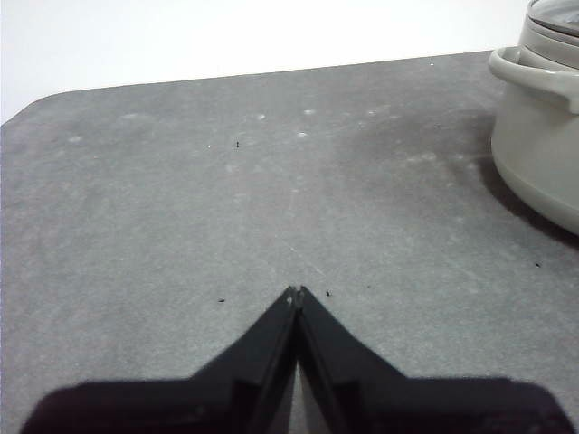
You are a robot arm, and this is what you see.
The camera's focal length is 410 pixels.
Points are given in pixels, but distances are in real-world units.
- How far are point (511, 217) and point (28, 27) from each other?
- I'd say 74 centimetres.
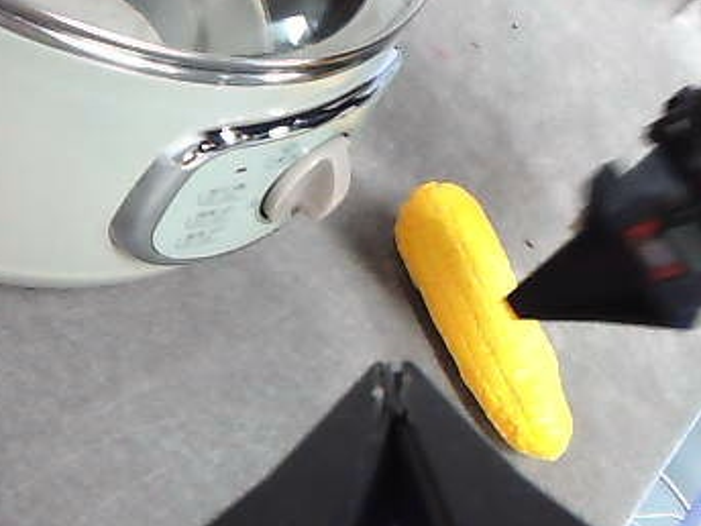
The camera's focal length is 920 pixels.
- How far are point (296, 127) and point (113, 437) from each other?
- I'd say 13 centimetres.
